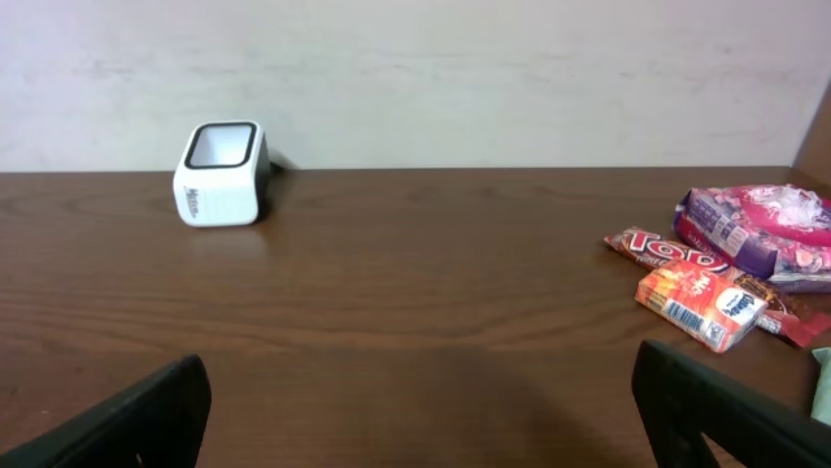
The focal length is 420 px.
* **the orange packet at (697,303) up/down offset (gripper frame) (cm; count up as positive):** -11.4
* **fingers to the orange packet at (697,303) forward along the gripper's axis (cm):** 20.3
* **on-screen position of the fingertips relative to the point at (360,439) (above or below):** above
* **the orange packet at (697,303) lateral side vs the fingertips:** right
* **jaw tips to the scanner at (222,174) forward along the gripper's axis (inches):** 13.9
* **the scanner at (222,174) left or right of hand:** left
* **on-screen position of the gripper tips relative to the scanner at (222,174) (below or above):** below
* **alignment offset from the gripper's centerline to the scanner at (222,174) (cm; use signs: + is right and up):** (-20.2, -5.7)
